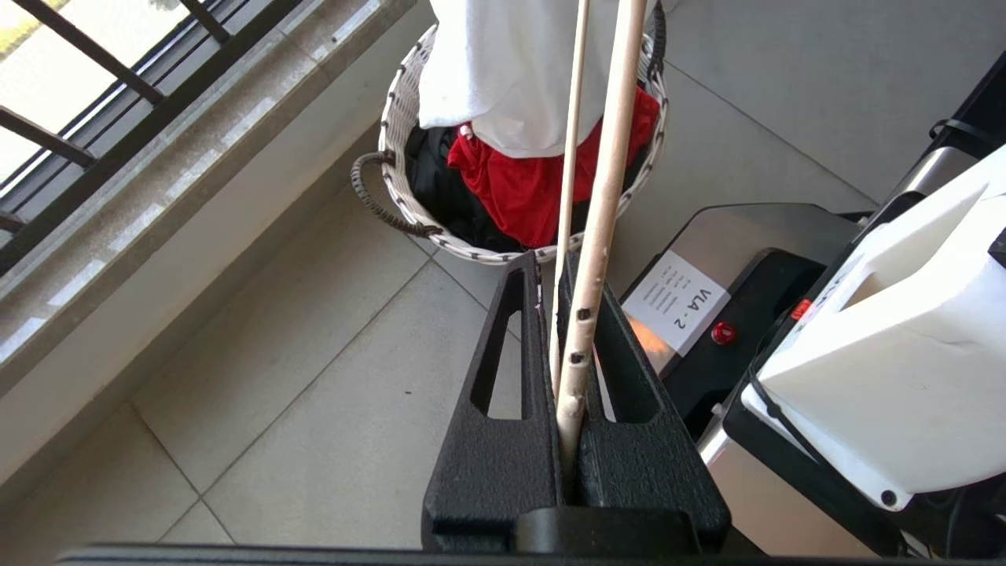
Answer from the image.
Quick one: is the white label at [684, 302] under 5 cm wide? No
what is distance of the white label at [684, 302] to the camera 67.7 cm
